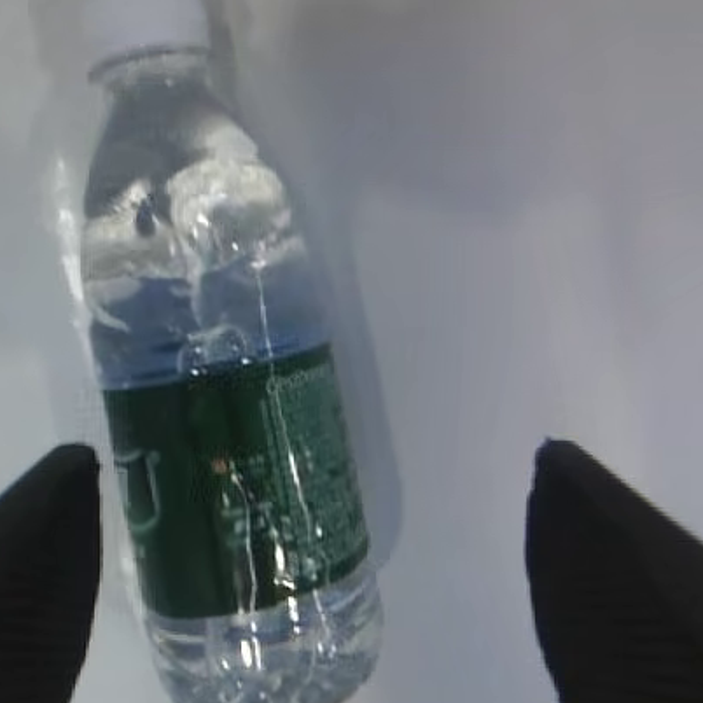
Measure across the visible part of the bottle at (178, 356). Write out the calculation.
Physical span ≈ 6.0 cm
Endpoints: (98, 372), (327, 328)
Apparent span = √((327 − 98)² + (372 − 328)²) = 233 px
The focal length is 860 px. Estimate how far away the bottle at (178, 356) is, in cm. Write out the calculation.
Depth = focal length × physical span ÷ apparent span = 860 × 6.0 ÷ 233 = 22.1 cm
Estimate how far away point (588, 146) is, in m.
0.263
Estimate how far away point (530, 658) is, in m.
0.263
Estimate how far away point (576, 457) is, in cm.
11.1
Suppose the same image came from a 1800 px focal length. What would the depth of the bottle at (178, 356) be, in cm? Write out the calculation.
Depth = focal length × physical span ÷ apparent span = 1800 × 6.0 ÷ 233 = 46.4 cm
